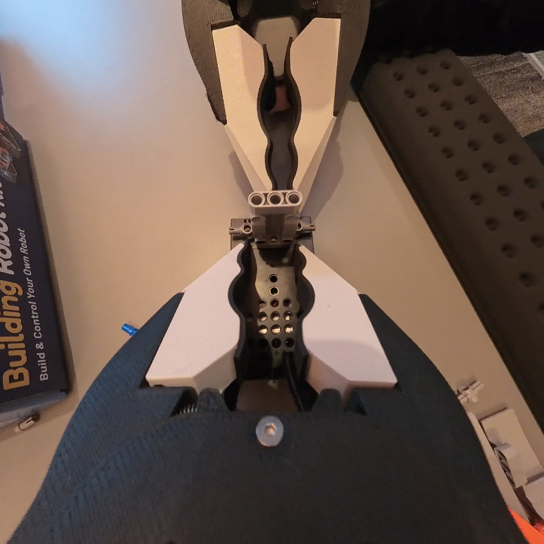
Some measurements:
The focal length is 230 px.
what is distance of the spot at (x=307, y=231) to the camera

Roughly 0.154 m from the viewpoint.

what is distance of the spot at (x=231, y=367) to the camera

Roughly 0.070 m from the viewpoint.

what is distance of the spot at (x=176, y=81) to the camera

Roughly 0.224 m from the viewpoint.

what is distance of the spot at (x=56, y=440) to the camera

Roughly 0.145 m from the viewpoint.

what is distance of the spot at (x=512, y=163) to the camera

Roughly 0.183 m from the viewpoint.

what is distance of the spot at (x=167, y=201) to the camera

Roughly 0.190 m from the viewpoint.

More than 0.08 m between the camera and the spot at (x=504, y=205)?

yes

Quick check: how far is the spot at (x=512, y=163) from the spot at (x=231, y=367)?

Straight line: 0.262 m.

